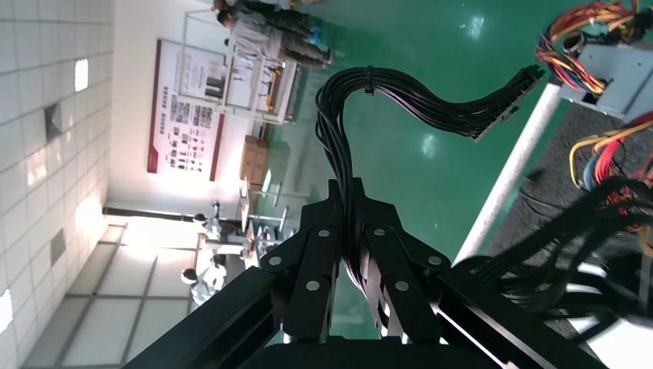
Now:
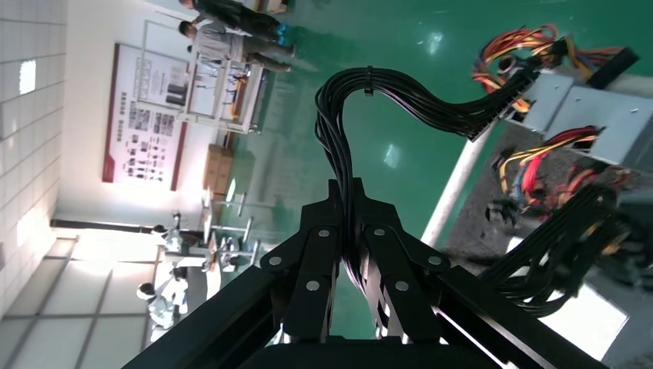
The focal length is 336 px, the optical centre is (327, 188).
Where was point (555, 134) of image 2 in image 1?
[637, 116]
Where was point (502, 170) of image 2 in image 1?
[571, 155]
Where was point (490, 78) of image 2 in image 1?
[558, 58]
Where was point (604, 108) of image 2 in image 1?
out of view
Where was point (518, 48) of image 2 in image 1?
[591, 23]
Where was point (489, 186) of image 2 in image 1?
[548, 174]
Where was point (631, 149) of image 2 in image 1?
out of view
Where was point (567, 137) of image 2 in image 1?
[649, 119]
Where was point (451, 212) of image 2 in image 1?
[505, 201]
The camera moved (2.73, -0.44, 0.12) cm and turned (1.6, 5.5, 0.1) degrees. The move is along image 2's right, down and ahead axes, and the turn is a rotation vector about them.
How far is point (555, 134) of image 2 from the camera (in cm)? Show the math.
Same point in image 1: (637, 116)
Lens distortion: small
Corrected for the turn = (637, 116) rotated by (-1.6, -5.5, -0.1) degrees = (580, 130)
Parallax in x = 580 - 555 = 25 px
Pixels from centre = 580 - 327 = 253 px
Depth = (focal length * move right - pixels from centre * move ahead) / parallax = (336 * 2.73 - 253 * 0.12) / 25 = (917.28 - 30.36) / 25 = 886.92 / 25 = 35.5 cm
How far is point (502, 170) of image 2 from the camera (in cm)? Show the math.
Same point in image 1: (571, 155)
Lens distortion: small
Corrected for the turn = (571, 155) rotated by (-1.6, -5.5, -0.1) degrees = (524, 166)
Parallax in x = 524 - 502 = 22 px
Pixels from centre = 524 - 327 = 197 px
Depth = (focal length * move right - pixels from centre * move ahead) / parallax = (336 * 2.73 - 197 * 0.12) / 22 = (917.28 - 23.64) / 22 = 893.64 / 22 = 40.6 cm
